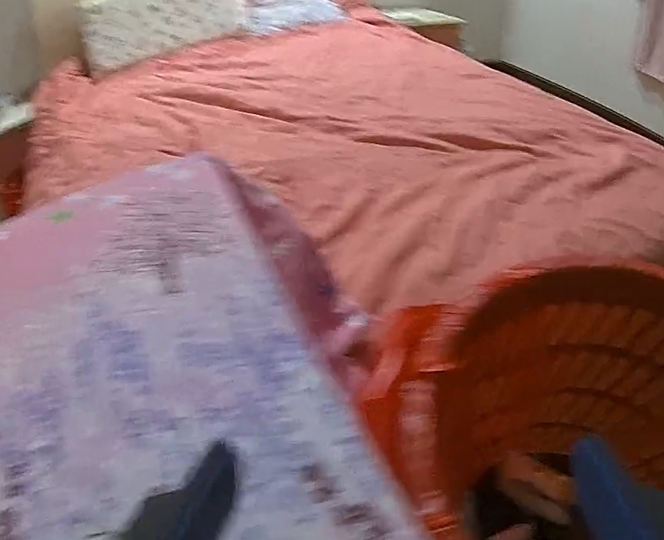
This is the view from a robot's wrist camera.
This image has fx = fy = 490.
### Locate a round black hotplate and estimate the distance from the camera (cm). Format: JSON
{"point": null, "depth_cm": null}

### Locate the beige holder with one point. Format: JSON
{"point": null}

